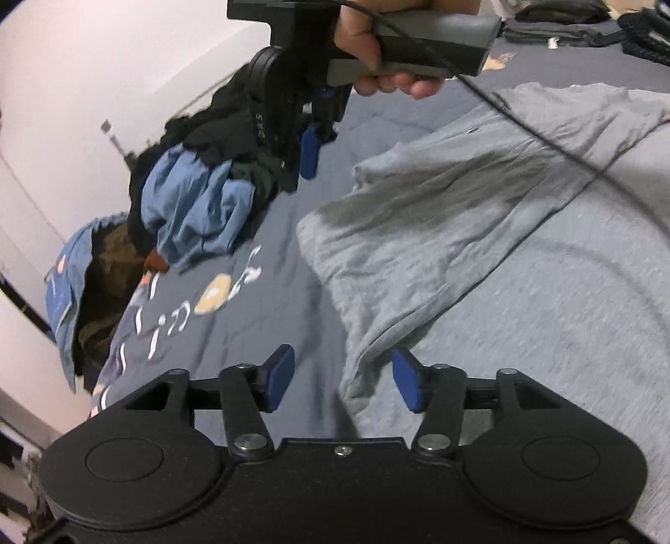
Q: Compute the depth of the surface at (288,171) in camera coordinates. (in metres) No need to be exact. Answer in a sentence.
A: In camera coordinates, the surface at (288,171) has a depth of 0.25 metres.
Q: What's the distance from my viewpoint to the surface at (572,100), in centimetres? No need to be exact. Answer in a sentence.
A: The range from the camera to the surface at (572,100) is 28 centimetres.
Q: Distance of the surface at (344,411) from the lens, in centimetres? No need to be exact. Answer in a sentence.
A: In this image, the depth of the surface at (344,411) is roughly 17 centimetres.
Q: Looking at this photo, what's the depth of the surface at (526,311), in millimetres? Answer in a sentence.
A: In camera coordinates, the surface at (526,311) has a depth of 157 millimetres.
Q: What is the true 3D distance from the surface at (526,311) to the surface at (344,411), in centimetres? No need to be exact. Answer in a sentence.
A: The straight-line distance between the surface at (526,311) and the surface at (344,411) is 12 centimetres.
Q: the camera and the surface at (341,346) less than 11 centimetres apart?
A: no
